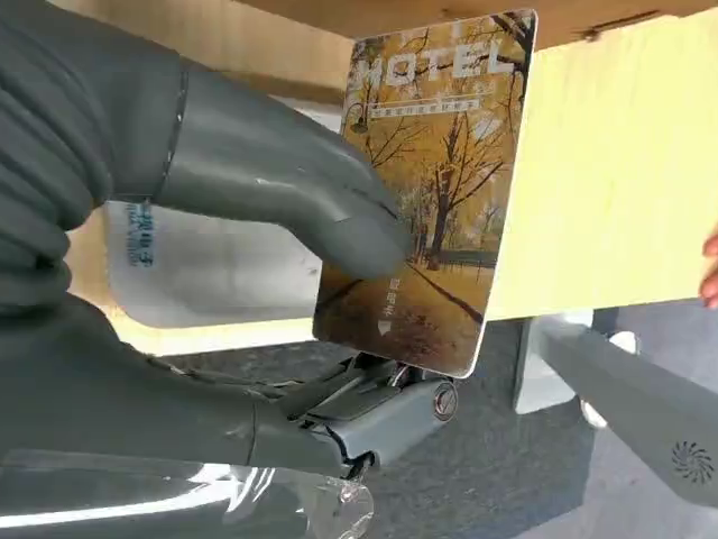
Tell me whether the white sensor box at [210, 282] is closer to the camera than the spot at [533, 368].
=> Yes
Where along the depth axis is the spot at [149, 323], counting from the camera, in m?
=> Approx. 0.176 meters
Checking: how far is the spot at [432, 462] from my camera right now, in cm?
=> Approx. 133.9 centimeters
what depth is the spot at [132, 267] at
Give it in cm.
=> Approx. 16.9 centimeters
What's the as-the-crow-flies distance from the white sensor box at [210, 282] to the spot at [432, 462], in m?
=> Approx. 1.302 meters
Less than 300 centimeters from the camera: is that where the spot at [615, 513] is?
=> Yes
